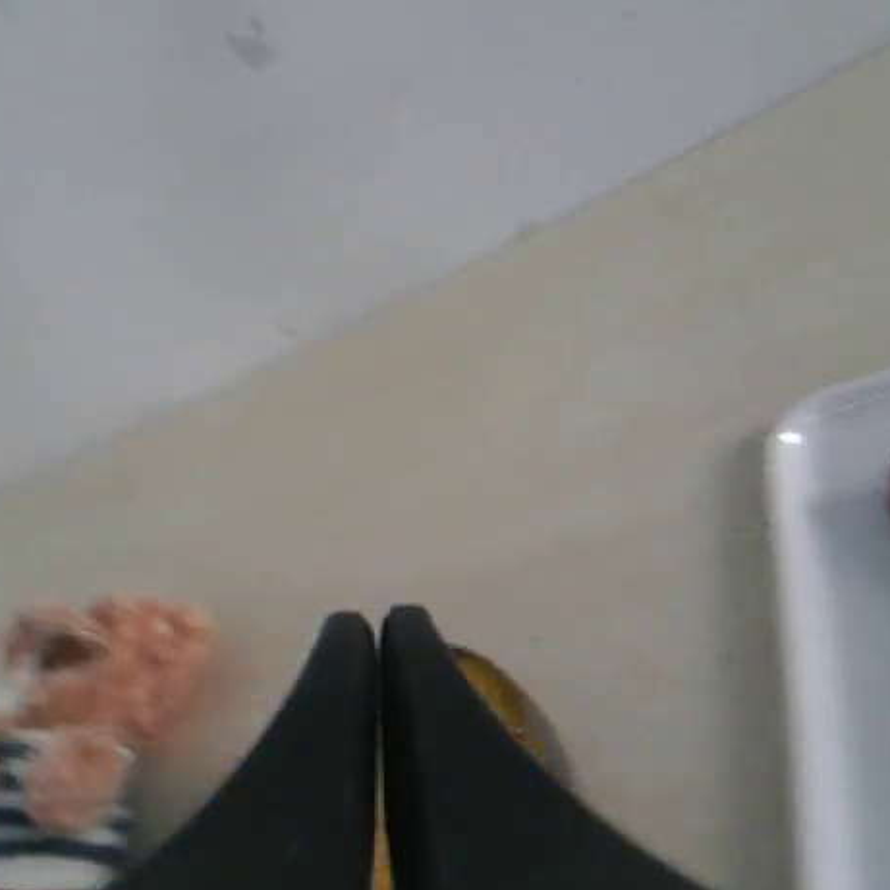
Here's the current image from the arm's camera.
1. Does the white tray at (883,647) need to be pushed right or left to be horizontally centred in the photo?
left
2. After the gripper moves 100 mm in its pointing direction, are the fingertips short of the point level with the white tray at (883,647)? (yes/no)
yes
